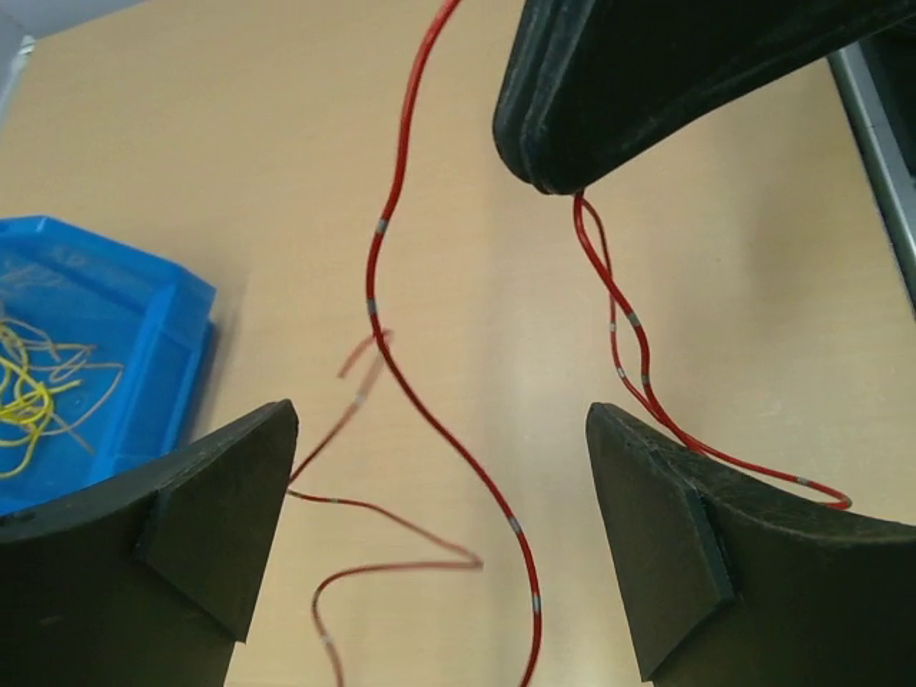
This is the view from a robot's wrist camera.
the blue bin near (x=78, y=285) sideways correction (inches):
9.1 left
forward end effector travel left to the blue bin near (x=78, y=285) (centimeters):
16.6
